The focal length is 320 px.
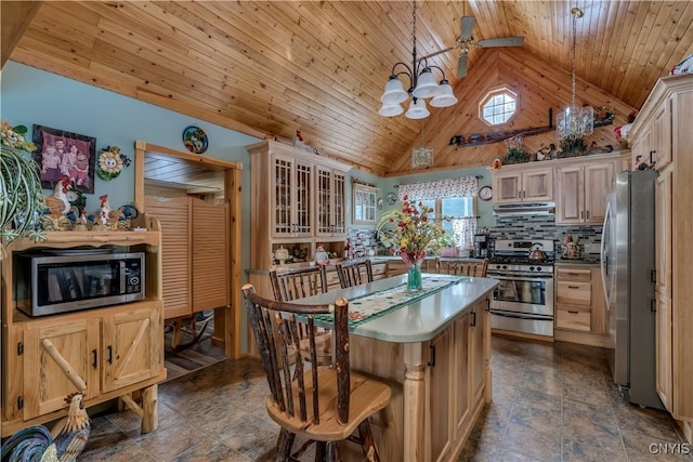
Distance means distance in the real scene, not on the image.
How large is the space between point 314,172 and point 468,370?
9.46ft

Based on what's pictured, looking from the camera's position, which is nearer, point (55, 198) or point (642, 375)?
point (55, 198)

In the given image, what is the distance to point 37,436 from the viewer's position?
1.34 meters

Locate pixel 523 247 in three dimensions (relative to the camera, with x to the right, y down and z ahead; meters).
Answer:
(2.61, 0.24, 4.75)

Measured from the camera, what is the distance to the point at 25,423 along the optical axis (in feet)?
5.70

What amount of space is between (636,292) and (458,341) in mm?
1744

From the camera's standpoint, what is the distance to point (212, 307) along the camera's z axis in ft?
11.6

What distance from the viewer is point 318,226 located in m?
4.22

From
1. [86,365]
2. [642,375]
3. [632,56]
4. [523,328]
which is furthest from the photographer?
[523,328]

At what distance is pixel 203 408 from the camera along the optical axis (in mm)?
2551

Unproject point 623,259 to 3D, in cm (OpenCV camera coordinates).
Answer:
(222, 23, 258)

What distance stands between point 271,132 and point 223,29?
1.39 metres

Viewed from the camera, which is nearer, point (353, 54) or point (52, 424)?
point (52, 424)

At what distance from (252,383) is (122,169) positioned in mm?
2158

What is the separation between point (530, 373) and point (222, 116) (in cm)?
406

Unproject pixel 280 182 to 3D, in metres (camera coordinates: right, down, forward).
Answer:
(-0.75, -0.56, 3.69)

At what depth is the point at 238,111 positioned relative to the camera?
351 centimetres

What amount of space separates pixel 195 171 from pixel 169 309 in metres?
2.05

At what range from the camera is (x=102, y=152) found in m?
2.47

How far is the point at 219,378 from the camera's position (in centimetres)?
308

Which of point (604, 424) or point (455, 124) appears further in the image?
point (455, 124)

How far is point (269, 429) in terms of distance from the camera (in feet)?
7.43

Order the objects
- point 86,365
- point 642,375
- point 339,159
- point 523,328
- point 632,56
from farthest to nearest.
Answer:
point 339,159
point 523,328
point 632,56
point 642,375
point 86,365
